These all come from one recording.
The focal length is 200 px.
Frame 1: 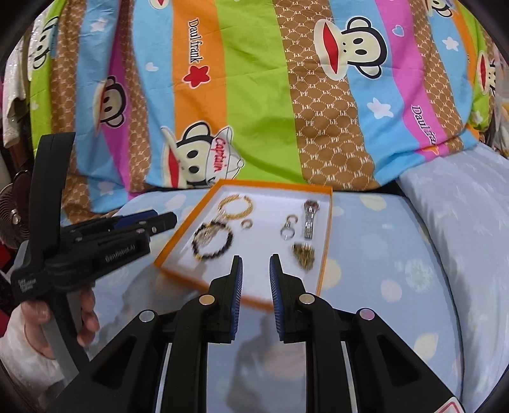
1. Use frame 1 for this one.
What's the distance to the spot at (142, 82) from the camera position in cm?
37.1 centimetres.
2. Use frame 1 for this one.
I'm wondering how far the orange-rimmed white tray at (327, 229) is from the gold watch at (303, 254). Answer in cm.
4.7 centimetres.
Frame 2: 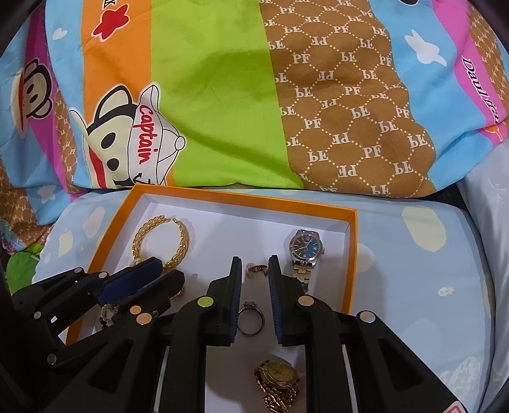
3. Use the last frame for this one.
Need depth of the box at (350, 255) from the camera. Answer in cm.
11.5 centimetres.
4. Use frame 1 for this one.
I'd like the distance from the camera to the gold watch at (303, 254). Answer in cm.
23.5 centimetres.
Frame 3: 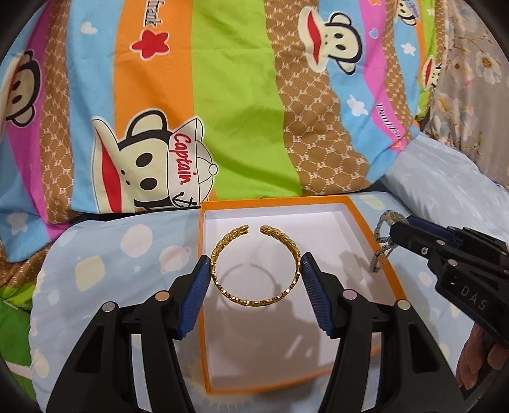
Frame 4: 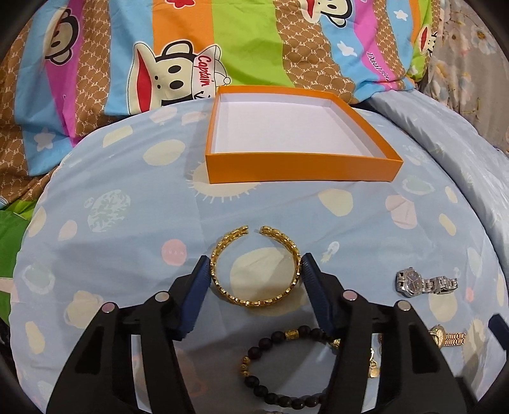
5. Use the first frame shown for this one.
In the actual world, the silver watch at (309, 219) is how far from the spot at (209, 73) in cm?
41.0 centimetres.
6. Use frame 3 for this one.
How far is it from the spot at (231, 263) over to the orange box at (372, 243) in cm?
17.6 centimetres.
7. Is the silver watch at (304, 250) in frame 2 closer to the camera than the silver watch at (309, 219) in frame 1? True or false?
True.
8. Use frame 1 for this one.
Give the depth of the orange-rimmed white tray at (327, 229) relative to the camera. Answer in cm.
24.6 centimetres.
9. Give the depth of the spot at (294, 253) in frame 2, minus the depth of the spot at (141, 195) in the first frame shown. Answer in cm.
-31.8 centimetres.
